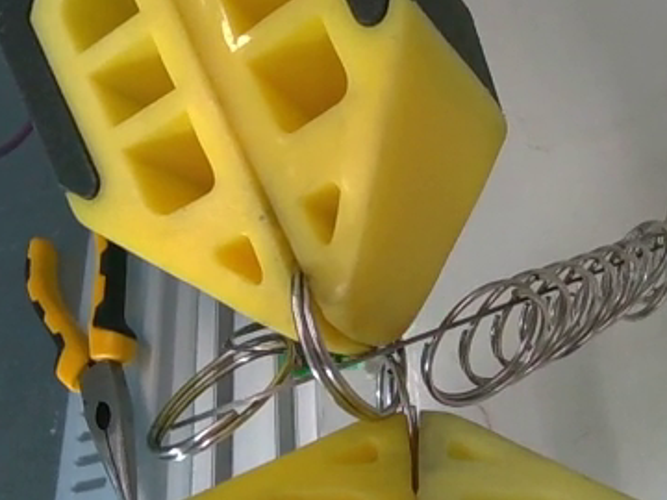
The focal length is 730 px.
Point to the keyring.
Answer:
[556, 315]

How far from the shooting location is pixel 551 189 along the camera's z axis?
0.928 ft

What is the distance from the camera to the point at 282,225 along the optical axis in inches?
3.25

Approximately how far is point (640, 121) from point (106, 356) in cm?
24.5

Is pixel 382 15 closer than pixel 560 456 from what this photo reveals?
Yes

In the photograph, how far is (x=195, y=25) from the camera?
8.6 centimetres

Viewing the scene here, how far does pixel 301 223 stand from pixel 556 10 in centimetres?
27.9

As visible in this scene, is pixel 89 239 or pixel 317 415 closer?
pixel 317 415

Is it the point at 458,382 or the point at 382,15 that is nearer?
the point at 382,15

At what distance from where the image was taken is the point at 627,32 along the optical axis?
295mm

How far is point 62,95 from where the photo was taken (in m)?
0.094

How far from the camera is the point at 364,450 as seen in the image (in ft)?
0.273

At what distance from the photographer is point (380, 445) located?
0.084 metres

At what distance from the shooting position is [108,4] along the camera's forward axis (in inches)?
3.74

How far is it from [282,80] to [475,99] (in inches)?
0.90

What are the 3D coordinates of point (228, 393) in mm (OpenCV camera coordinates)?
(-43, 60, 318)

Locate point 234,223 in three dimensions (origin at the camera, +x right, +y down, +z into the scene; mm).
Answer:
(-11, -3, 84)

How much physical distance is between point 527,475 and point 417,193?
0.032 metres
